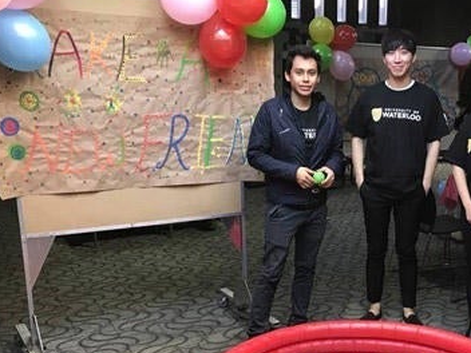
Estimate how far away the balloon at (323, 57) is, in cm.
639.8
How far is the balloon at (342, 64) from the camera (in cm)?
680.1
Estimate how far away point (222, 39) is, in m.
2.95
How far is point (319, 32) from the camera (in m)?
6.52
